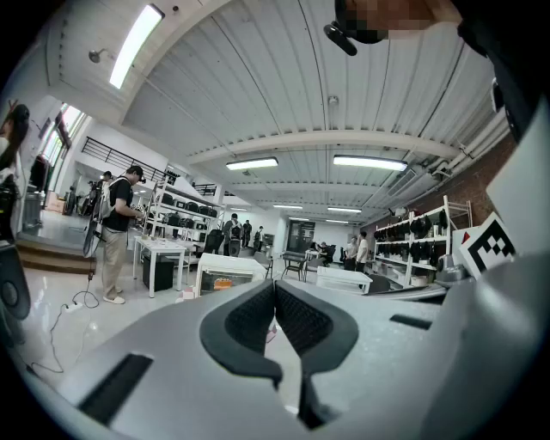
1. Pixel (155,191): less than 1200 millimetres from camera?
no
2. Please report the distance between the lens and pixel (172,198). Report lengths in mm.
around 2408 millimetres
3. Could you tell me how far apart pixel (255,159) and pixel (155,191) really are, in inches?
around 94.5 inches
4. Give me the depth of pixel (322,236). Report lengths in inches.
around 218.4 inches
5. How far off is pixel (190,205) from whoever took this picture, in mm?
around 2816 millimetres
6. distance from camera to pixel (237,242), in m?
around 3.326 metres
